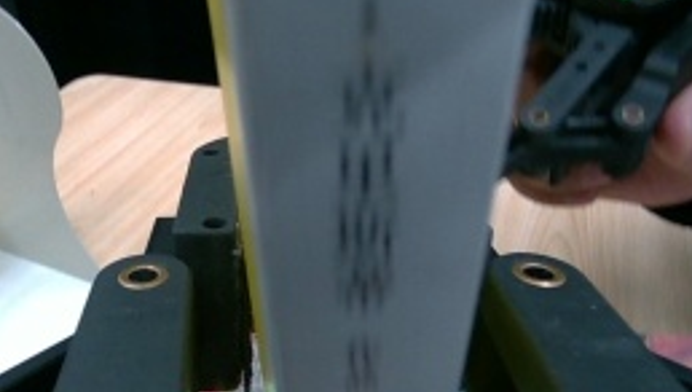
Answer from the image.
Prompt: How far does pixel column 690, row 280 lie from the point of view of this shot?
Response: 34.6 centimetres.

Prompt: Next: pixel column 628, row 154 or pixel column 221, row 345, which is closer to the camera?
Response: Pixel column 221, row 345.

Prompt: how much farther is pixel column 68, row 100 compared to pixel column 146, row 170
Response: 10.8 centimetres.

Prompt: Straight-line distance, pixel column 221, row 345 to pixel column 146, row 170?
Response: 38.6 centimetres.

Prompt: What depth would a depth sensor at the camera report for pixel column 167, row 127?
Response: 49.9 centimetres.

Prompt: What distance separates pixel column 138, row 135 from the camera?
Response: 48.8 centimetres.

